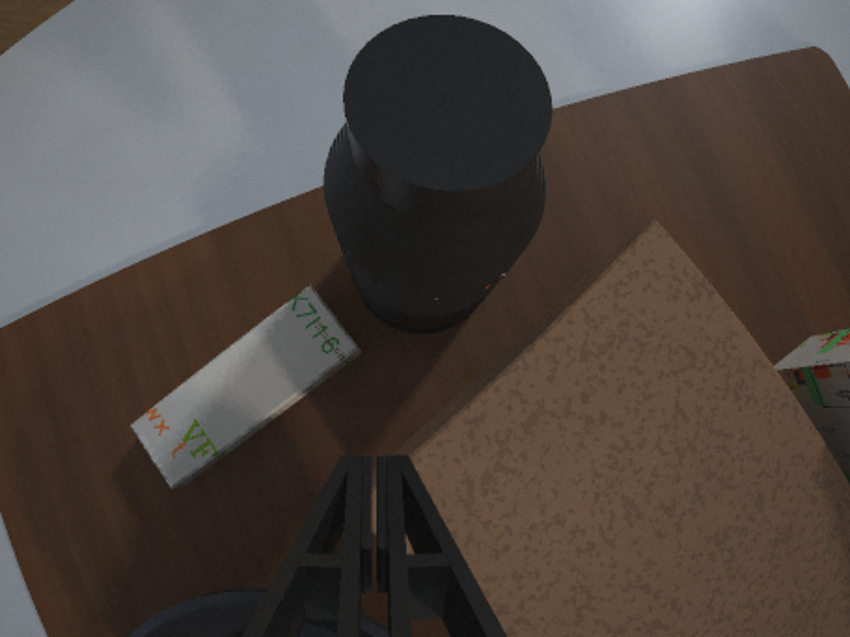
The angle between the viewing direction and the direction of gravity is 9°.
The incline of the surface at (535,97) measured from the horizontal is 0°.
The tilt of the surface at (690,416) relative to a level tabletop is 0°.
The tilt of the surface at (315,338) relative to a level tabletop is 0°.
